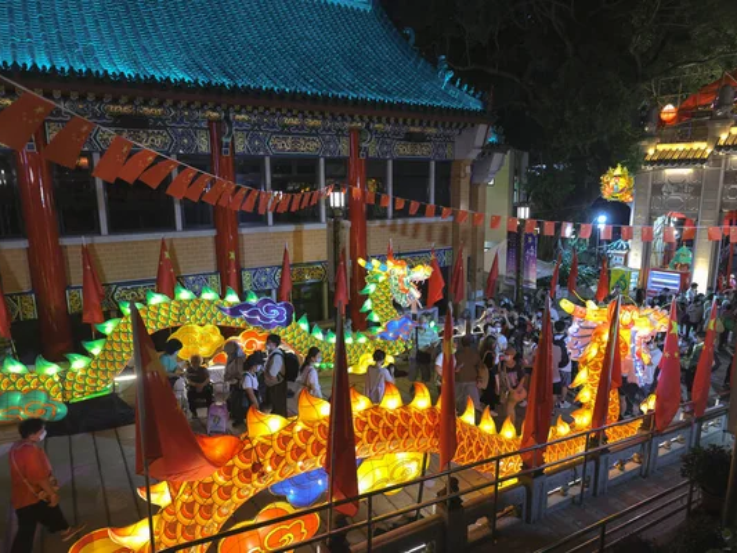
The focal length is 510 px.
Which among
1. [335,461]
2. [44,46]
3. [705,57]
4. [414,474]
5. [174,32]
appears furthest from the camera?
[705,57]

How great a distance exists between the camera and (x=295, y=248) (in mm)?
13358

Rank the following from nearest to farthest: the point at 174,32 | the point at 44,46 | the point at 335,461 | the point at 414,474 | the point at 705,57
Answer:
the point at 335,461, the point at 414,474, the point at 44,46, the point at 174,32, the point at 705,57

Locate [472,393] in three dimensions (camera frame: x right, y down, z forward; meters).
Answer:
(1.72, 1.93, 8.46)

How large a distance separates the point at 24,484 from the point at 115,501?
5.23ft

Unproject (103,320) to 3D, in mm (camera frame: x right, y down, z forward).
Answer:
(-5366, 881, 10549)

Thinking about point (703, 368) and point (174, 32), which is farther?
point (174, 32)

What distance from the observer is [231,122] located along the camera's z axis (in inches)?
449

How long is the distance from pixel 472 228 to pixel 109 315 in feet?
34.6

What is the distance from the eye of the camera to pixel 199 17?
1282 cm

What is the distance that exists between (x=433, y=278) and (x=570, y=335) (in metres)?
4.51

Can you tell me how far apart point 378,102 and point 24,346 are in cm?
926

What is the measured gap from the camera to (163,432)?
13.7 ft

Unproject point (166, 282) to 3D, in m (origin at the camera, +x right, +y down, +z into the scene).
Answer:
(-4.23, 0.13, 10.90)

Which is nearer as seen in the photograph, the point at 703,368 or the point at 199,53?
the point at 703,368

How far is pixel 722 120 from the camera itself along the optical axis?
16.2m

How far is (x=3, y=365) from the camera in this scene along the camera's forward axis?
26.4ft

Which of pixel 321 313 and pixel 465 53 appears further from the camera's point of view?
pixel 465 53

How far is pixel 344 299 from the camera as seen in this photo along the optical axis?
11635 millimetres

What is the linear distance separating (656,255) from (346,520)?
17.9 meters

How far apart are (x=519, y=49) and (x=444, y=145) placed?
20.7 ft

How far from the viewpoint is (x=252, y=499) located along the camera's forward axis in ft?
21.6

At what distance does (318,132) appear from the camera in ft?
42.7
